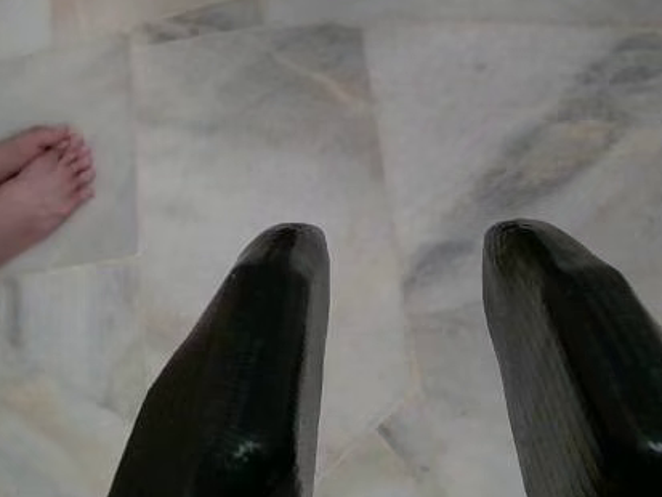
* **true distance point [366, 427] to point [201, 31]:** 542 millimeters
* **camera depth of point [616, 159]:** 677 millimeters
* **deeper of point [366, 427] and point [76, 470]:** point [76, 470]
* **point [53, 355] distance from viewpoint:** 863 millimeters
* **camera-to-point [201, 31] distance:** 855 millimeters
